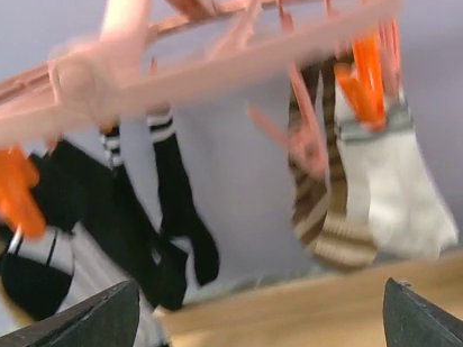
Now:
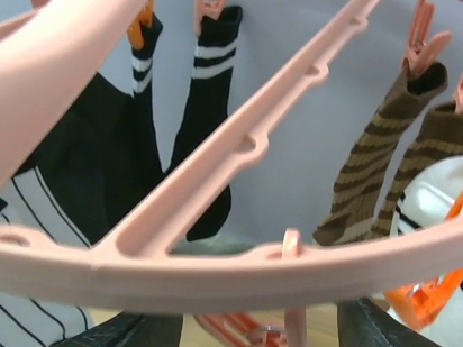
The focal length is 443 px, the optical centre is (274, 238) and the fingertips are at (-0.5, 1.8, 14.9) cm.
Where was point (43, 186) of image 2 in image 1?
[90, 239]
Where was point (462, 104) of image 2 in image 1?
[337, 51]
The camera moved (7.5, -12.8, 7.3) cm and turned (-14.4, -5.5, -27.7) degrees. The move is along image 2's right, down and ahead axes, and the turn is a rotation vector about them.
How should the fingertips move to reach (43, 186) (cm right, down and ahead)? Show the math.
In image 1: (90, 239)
Lens distortion: small
With the camera's turn undone = (90, 239) rotated by (14.4, 5.5, 27.7) degrees = (176, 53)
Disparity in x = 176 - 43 = 133 px
Pixels from centre = 176 - 274 = -98 px
Depth = (focal length * move right - pixels from centre * move ahead) / disparity = (443 * 7.5 - (-98) * 7.3) / 133 = (3322.5 - (-715.4)) / 133 = 4037.9 / 133 = 30.4 cm
Right of the camera: about -16.0 cm
Down from the camera: about -3.6 cm
Offset = (right, down, depth) - fingertips = (-16.0, -3.6, 30.4) - (-0.5, 1.8, 14.9) = (-15.5, -5.4, 15.5) cm
Between the fingers? no
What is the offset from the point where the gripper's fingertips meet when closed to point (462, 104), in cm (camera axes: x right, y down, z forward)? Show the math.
In image 1: (337, 51)
Lens distortion: small
With the camera's turn undone = (337, 51) rotated by (14.4, 5.5, 27.7) degrees = (516, -28)
Disparity in y = -28 - 104 = -132 px
Pixels from centre = -28 - 238 = -266 px
Depth = (focal length * move down - pixels from centre * move ahead) / disparity = (443 * (-12.8) - (-266) * 7.3) / (-132) = (-5670.4 - (-1941.8)) / (-132) = -3728.6 / (-132) = 28.2 cm
Right of the camera = (x - centre x) * depth / focal length = (462 - 274) * 28.2 / 443 = 12.0 cm
Down from the camera = (y - centre y) * depth / focal length = (104 - 238) * 28.2 / 443 = -8.5 cm
Offset = (right, down, depth) - fingertips = (12.0, -8.5, 28.2) - (-0.5, 1.8, 14.9) = (12.5, -10.3, 13.3) cm
Between the fingers? no
